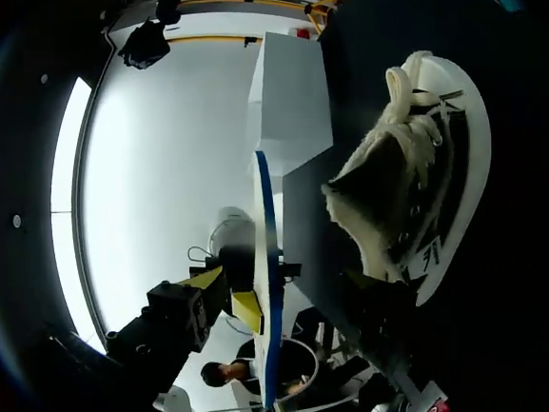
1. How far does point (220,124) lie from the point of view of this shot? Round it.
approx. 1.5 m
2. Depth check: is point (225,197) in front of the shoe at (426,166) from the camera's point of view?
no
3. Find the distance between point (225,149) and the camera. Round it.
approx. 1.6 m
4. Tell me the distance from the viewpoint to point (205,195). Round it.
approx. 1.5 m
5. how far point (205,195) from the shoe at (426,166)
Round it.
approx. 1.6 m
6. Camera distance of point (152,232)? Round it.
approx. 1.5 m
